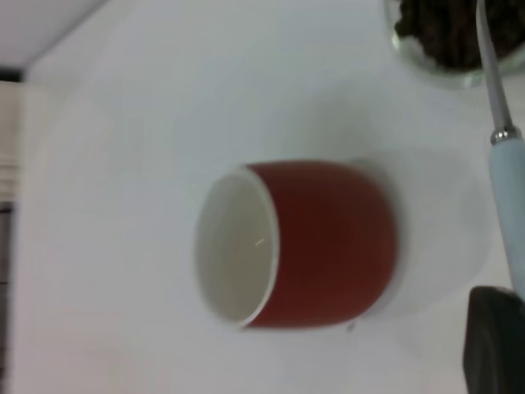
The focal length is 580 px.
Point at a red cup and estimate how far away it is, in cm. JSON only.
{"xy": [298, 241], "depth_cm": 27.5}
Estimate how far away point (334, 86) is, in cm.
37.4
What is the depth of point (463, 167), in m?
0.299
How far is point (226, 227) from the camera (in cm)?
31.6
